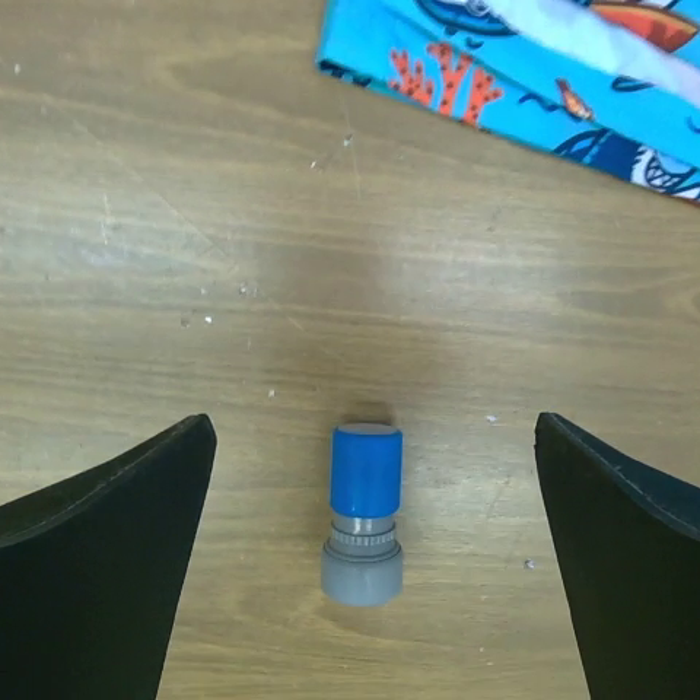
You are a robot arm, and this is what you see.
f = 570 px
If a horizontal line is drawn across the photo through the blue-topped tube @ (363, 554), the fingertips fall above it.
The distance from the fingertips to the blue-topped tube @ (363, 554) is 0.084 m.
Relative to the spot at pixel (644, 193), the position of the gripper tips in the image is lower.
